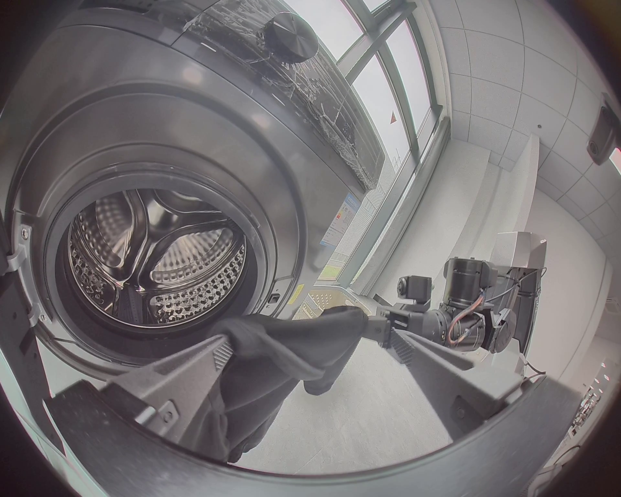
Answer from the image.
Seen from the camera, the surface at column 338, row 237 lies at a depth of 14.0 in.
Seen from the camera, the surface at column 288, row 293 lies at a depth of 13.3 in.
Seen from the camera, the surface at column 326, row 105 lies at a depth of 6.7 in.
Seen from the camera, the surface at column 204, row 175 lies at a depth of 5.7 in.
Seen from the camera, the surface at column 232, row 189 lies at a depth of 6.8 in.
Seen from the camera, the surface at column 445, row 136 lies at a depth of 64.9 in.
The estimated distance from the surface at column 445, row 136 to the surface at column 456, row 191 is 31.9 in.
